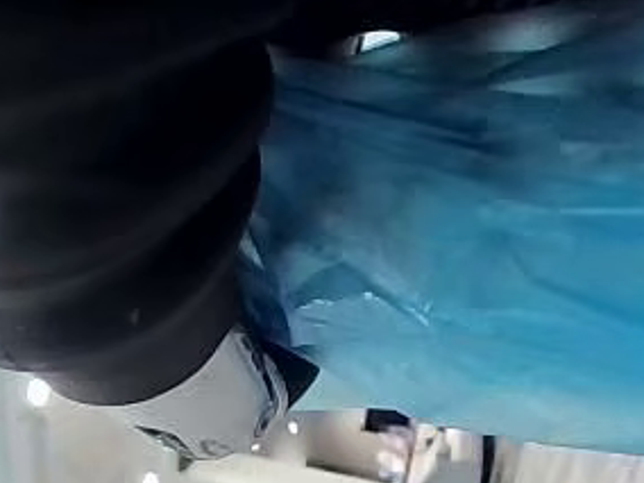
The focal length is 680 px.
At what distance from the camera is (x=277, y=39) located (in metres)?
0.149

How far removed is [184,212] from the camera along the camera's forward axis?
0.082m

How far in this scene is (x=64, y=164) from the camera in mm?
72

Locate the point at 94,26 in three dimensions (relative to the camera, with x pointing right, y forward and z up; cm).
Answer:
(-2.0, 6.4, 1.8)

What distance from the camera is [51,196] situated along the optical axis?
74mm

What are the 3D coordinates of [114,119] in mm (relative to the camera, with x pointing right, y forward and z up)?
(-21, 72, 12)

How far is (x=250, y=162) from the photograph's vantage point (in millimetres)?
92

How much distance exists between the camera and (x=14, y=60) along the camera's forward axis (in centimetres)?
6.3

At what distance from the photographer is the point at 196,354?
102 mm

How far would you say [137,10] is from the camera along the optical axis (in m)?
0.065

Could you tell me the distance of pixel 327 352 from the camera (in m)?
0.164
